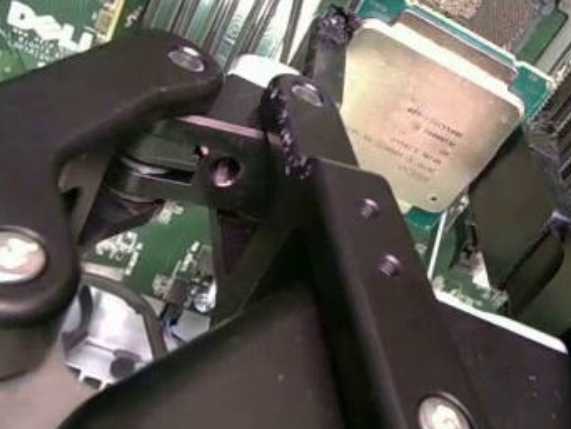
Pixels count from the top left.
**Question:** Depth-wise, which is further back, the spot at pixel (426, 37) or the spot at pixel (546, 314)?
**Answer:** spot at pixel (426, 37)

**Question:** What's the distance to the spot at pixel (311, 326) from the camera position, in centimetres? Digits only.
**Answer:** 7.6

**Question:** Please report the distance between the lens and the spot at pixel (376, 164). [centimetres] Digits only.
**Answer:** 15.4

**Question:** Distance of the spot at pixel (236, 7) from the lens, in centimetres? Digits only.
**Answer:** 18.7

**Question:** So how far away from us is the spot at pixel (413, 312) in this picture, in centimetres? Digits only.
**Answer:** 7.3

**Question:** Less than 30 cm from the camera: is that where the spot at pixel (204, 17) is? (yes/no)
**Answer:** yes

